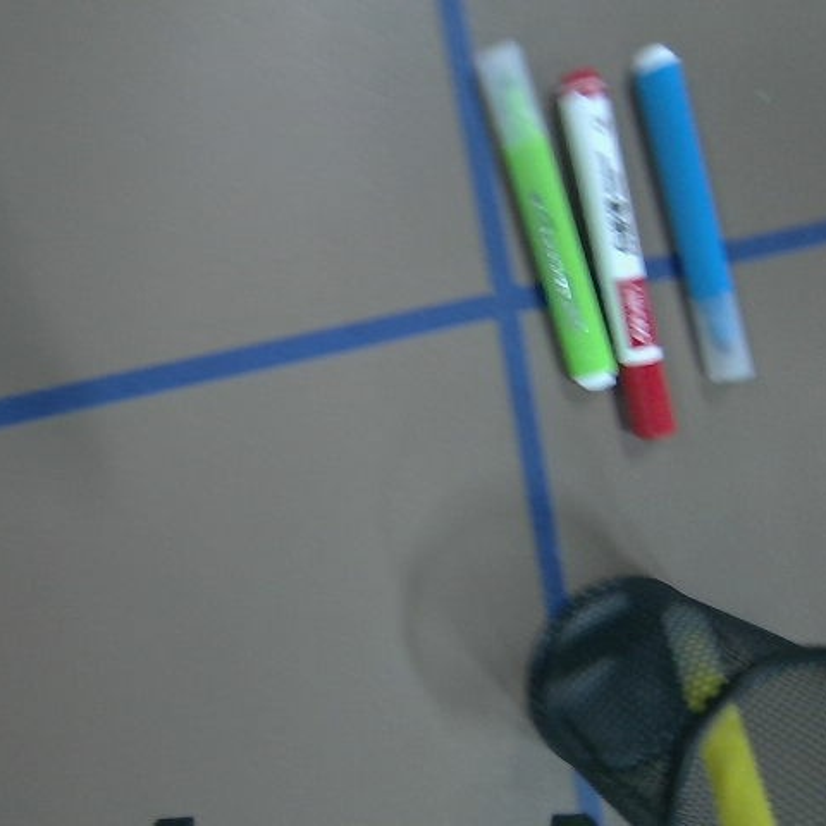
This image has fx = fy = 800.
Query: Is the red cap @ (644, 386)'s width under 2 in?
Result: Yes.
